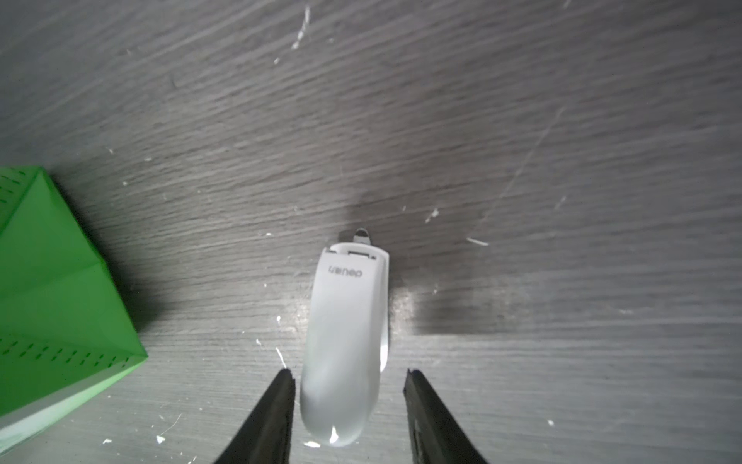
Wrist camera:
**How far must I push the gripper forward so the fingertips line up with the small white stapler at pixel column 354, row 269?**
0.6 cm.

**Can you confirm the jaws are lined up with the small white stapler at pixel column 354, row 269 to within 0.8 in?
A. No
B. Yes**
A

